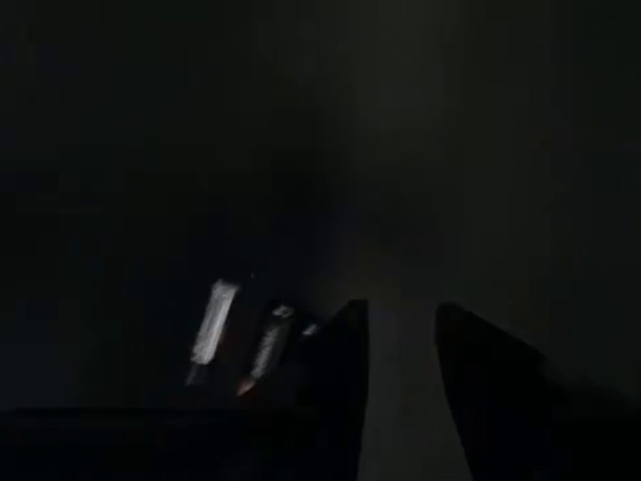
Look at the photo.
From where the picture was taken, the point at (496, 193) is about 184 mm away.
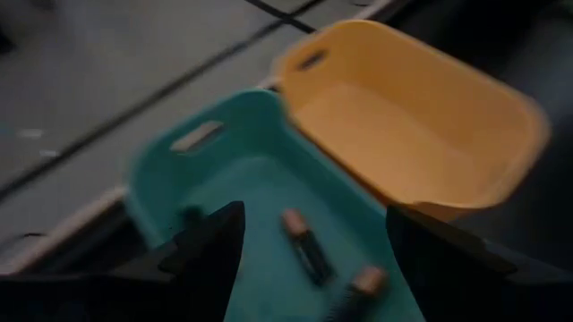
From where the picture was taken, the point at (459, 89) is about 202 mm away.
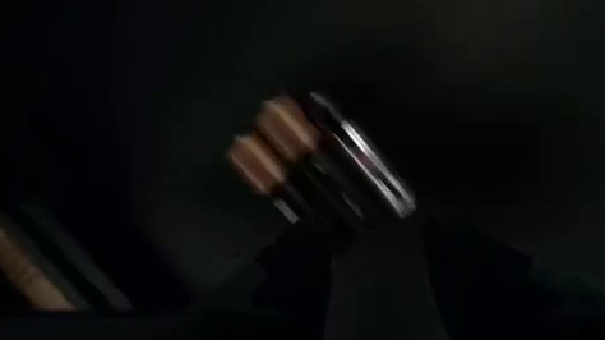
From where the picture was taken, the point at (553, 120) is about 120 mm away.
